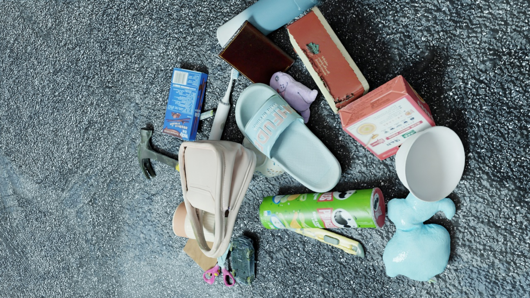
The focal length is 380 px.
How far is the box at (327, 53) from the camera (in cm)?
65.7
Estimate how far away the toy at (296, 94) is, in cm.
73.3
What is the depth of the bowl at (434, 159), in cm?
60.8
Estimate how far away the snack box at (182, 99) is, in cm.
87.7
